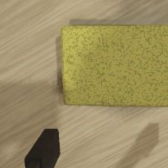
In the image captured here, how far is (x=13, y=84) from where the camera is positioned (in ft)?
0.767

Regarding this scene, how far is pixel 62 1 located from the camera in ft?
0.662

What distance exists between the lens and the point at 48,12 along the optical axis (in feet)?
0.679

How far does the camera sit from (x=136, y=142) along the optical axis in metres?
0.225

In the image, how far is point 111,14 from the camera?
7.72 inches

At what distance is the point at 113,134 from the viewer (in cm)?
22.8

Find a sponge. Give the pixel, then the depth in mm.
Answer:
(125, 64), 173 mm
